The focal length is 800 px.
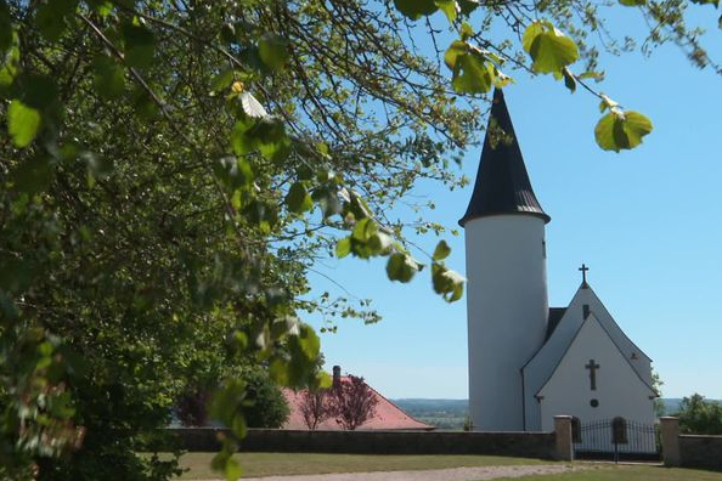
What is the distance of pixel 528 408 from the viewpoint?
35364 mm

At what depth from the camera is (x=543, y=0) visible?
16.1ft

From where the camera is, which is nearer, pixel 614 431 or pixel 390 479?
pixel 390 479

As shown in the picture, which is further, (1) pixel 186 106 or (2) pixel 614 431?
(2) pixel 614 431

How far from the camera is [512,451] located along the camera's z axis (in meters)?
25.1

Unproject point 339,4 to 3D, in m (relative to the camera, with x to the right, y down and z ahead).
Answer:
(-0.15, -1.65, 5.60)

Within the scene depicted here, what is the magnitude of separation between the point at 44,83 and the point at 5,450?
912mm

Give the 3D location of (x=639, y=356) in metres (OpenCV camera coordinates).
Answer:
(12.92, 5.38, 37.07)

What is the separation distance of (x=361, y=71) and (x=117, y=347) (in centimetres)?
339

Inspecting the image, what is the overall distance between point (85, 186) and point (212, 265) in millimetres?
2598

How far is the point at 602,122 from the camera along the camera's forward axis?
2.73 metres

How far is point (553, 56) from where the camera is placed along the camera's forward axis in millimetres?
2649

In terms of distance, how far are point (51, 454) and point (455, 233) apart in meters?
6.96

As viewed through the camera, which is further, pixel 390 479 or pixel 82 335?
pixel 390 479

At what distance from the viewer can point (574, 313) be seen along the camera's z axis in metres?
37.1

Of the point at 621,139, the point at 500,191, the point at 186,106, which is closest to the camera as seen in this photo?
the point at 621,139

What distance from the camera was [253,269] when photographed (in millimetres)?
2487

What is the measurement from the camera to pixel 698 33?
4.12 metres

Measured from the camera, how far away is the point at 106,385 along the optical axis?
775 centimetres

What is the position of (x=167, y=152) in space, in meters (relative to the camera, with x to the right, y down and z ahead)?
(-1.77, -0.80, 7.30)

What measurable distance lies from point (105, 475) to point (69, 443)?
5061mm

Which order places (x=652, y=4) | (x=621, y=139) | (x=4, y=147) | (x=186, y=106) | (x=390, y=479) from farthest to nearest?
(x=390, y=479)
(x=186, y=106)
(x=4, y=147)
(x=652, y=4)
(x=621, y=139)

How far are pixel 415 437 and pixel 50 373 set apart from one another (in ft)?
80.9
